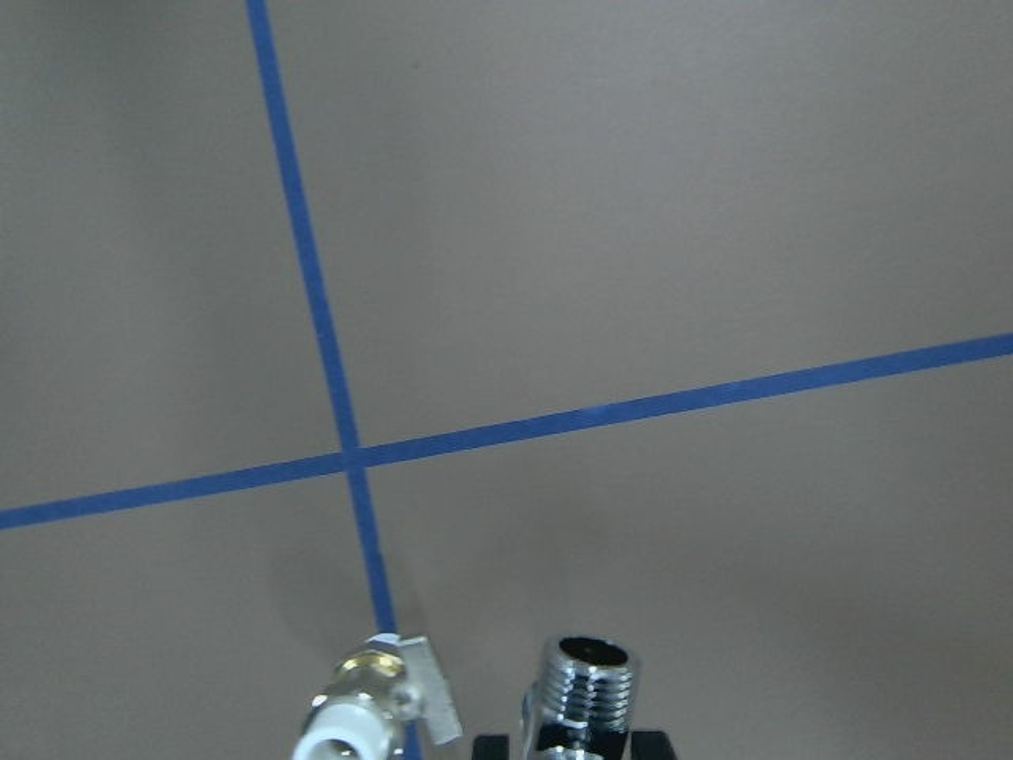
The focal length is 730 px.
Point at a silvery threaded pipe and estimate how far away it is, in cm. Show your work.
Pixel: (578, 705)
Opposite edges: (527, 697), (632, 697)
Apparent span = 632 − 527 = 105 px
Actual span ≈ 2.1 cm
Depth = focal length × actual span ÷ apparent span = 730 × 2.1 ÷ 105 = 14.6 cm
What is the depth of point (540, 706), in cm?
14.6
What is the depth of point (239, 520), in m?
0.379
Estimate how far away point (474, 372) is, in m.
0.365
